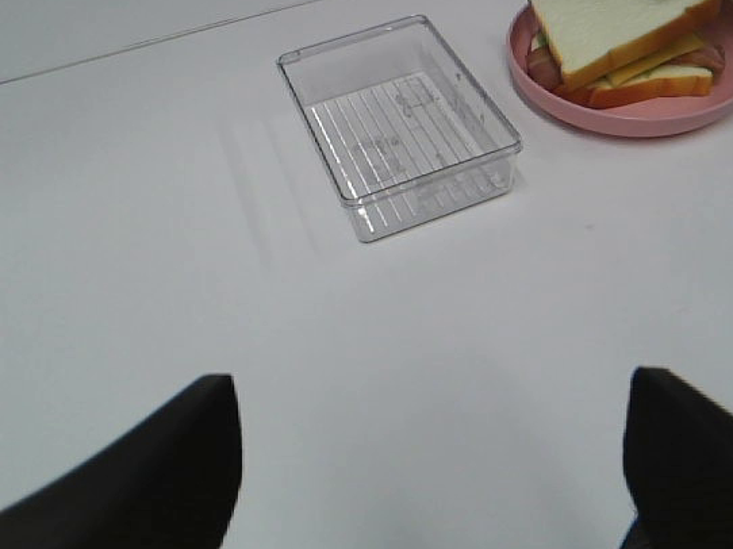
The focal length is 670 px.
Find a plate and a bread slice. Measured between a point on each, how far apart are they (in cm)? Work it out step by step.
Plate: pixel (659, 116), depth ≈ 53.2 cm
Bread slice: pixel (668, 79), depth ≈ 53.6 cm
Difference across the image ≈ 3.2 cm
Depth difference = 53.6 - 53.2 = 0.4 cm
Distance = sqrt(difference across the image^2 + depth difference^2) = sqrt(3.2^2 + 0.4^2) = 3.2 cm
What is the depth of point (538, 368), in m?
0.40
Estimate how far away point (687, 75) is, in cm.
53.6
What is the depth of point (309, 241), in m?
0.48
